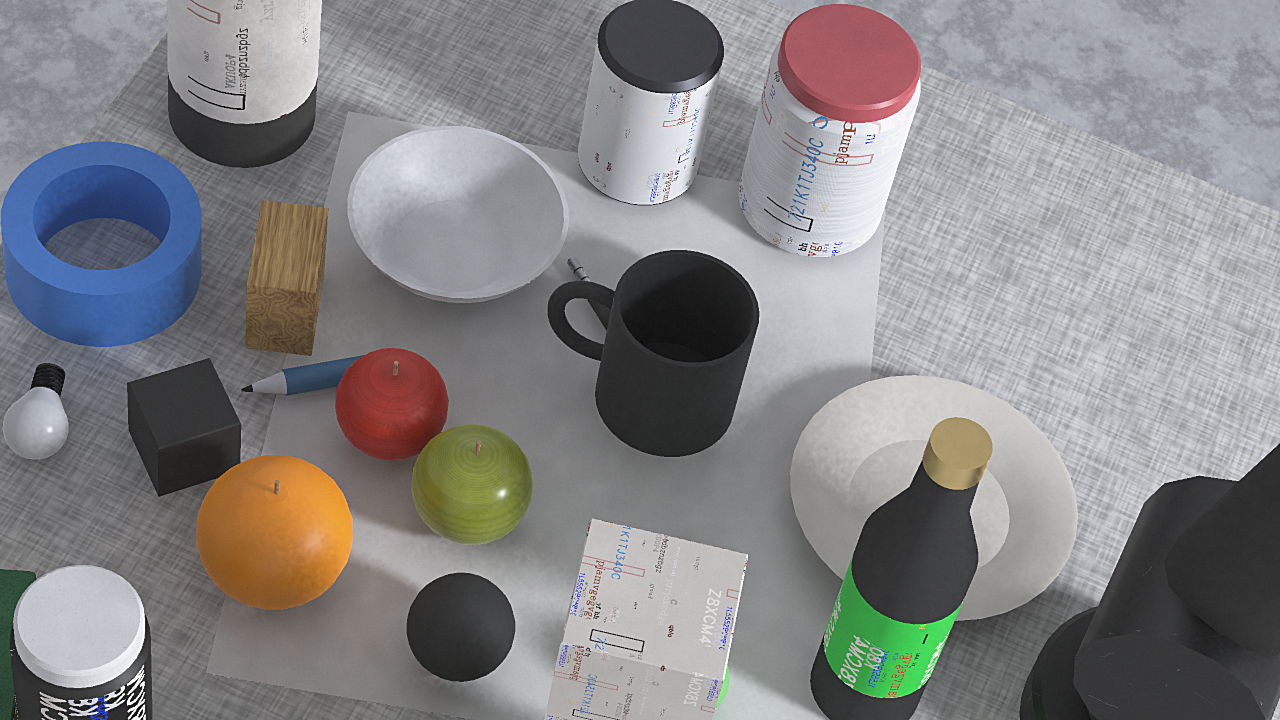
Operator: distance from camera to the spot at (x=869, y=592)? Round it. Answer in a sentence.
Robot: The z-distance from the camera to the spot at (x=869, y=592) is 136 cm.
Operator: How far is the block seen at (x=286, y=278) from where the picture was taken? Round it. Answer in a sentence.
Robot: From the viewpoint of this photo, the block seen at (x=286, y=278) is 151 cm away.
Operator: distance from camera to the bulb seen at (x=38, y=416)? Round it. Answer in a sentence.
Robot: The range from the camera to the bulb seen at (x=38, y=416) is 147 cm.
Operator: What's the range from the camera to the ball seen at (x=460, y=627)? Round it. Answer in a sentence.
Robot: In this image, the depth of the ball seen at (x=460, y=627) is roughly 140 cm.
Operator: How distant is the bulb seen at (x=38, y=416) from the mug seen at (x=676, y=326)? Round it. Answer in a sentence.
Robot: Between the mug seen at (x=676, y=326) and the bulb seen at (x=38, y=416), the distance is 36 cm.
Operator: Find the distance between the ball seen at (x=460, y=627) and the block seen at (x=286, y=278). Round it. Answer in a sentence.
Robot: A string stretched from the ball seen at (x=460, y=627) to the block seen at (x=286, y=278) would measure 24 cm.
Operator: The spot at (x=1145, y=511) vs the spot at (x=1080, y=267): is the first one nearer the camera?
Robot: yep
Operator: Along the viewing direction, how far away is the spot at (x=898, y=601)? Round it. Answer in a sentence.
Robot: From where the picture was taken, the spot at (x=898, y=601) is about 135 cm away.
